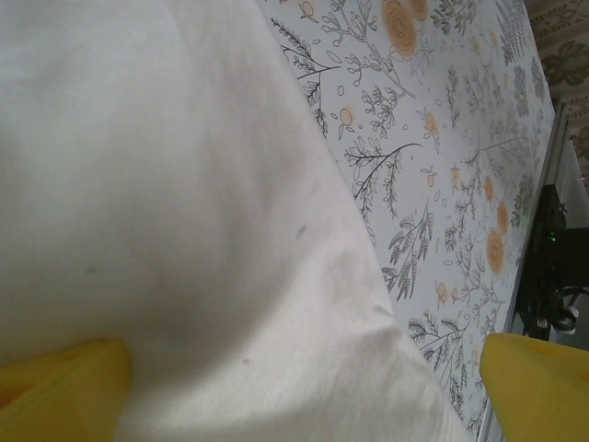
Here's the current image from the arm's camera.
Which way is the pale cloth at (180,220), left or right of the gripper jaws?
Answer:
Left, as far as I can tell.
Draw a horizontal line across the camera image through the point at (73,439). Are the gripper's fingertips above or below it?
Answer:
In the camera image, the gripper's fingertips are above the point at (73,439).
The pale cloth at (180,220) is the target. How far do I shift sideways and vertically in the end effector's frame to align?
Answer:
Go 3.6 cm left and 2.6 cm up.
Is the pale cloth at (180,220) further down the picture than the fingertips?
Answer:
No.
